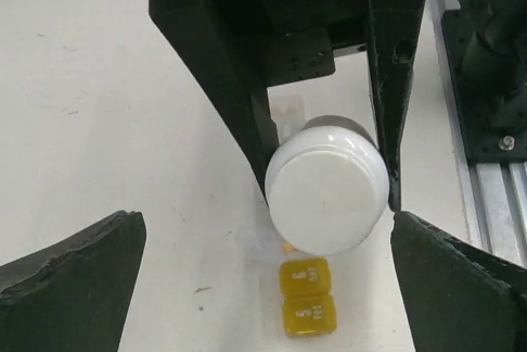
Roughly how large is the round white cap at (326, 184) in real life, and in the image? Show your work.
True size ≈ 5.1 cm
Endpoints: (313, 127), (342, 252)
Size in pixels = √((342 - 313)² + (252 - 127)²) = 128 px
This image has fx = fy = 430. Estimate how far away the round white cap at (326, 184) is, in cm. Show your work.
Distance from the camera = focal length · true size / size in pixels = 430 · 5.1 / 128 = 17.1 cm
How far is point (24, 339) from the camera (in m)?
0.080
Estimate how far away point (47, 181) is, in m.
0.447
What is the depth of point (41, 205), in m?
0.434
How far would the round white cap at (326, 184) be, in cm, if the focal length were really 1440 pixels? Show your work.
Distance from the camera = focal length · true size / size in pixels = 1440 · 5.1 / 128 = 57.4 cm
